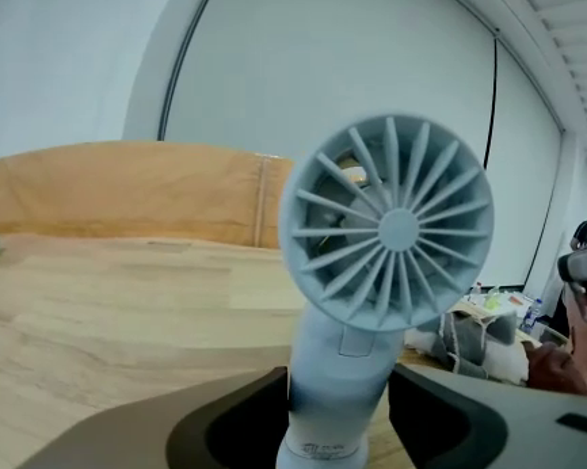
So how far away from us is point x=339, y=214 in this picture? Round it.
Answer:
6cm
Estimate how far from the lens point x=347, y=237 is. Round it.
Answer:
6cm
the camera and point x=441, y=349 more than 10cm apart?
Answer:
Yes
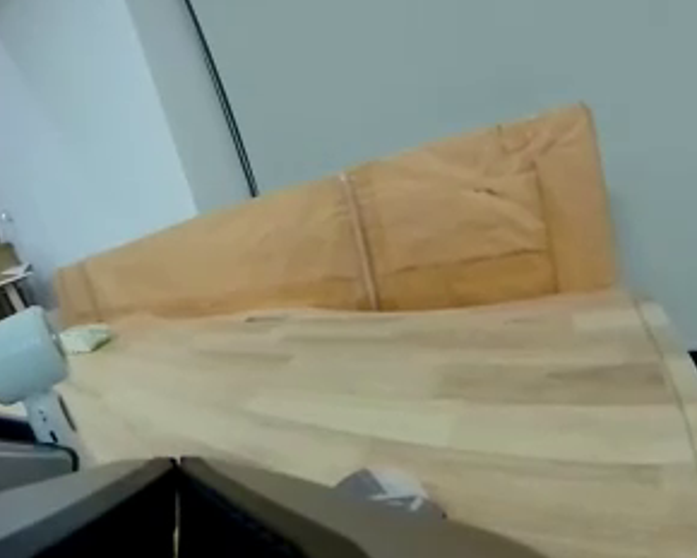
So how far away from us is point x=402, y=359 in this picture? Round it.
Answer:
52cm
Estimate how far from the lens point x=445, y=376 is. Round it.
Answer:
46cm
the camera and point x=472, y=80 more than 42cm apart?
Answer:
Yes
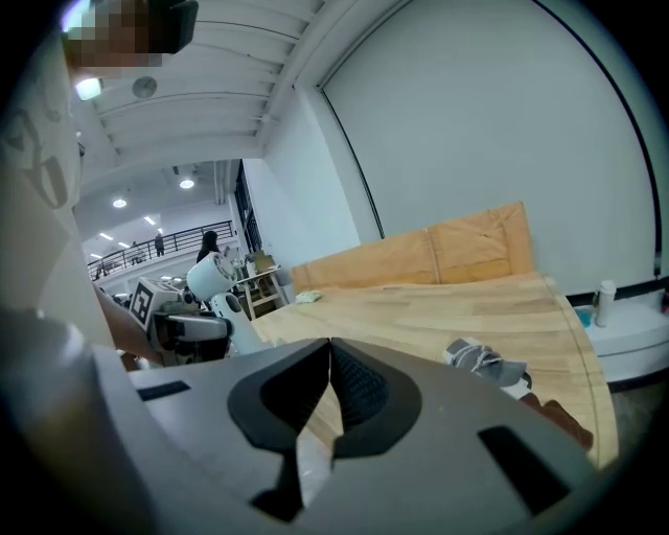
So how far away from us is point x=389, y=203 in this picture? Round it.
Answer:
104cm
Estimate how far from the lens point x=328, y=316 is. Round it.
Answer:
73cm
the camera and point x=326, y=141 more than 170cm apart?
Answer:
No
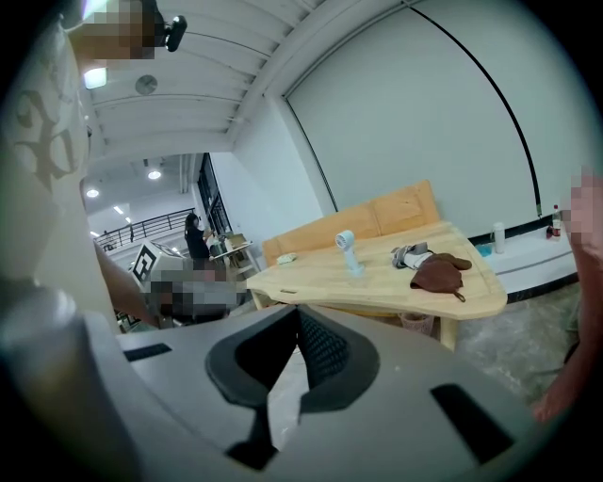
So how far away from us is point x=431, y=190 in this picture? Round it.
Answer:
67cm
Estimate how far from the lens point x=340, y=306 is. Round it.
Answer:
42cm
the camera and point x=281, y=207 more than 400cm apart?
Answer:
No
